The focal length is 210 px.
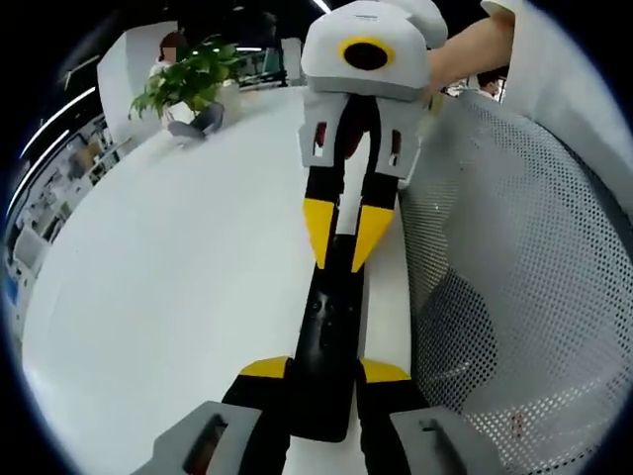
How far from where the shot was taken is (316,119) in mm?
128

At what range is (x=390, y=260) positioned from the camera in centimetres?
17.9

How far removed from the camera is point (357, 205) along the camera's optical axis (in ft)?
0.738

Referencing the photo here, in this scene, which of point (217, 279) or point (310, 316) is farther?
point (217, 279)

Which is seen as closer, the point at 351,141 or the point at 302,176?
the point at 351,141

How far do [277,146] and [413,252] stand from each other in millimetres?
295

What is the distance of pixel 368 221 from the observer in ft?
0.457

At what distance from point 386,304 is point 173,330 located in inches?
7.06

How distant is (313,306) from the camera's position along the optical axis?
0.464ft

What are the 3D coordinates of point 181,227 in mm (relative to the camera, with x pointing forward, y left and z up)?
(211, 181, 37)

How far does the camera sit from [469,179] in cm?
17.0

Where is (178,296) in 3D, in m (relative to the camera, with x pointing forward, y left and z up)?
(0.155, 0.138, -0.036)

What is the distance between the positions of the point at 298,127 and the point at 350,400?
49.5cm

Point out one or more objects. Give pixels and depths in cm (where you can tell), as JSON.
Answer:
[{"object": "mesh basket", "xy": [524, 298]}, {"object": "white counter", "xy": [178, 298], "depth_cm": 15.4}, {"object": "black remote", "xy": [331, 327], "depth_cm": 12.8}]

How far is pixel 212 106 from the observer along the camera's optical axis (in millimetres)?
408

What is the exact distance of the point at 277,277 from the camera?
17.0 centimetres

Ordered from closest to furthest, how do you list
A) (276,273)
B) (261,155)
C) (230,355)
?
(230,355), (276,273), (261,155)

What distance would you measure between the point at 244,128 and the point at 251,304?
1.615 feet
